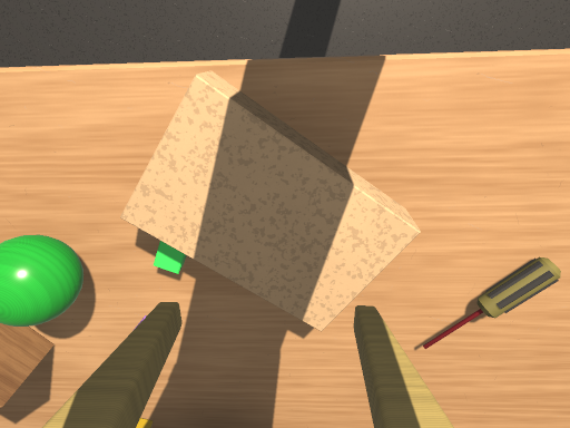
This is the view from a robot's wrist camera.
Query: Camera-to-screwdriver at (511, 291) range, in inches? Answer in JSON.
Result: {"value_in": 8.8}
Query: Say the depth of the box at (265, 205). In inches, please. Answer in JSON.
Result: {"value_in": 7.3}
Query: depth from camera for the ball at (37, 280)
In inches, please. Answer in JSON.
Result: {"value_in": 7.7}
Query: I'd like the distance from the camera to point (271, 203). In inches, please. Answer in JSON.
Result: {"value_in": 7.2}
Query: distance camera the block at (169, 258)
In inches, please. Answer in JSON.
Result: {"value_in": 8.8}
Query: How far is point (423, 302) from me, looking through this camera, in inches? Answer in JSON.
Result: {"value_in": 9.8}
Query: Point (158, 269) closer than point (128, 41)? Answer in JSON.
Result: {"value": true}
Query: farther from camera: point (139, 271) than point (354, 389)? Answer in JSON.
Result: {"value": false}
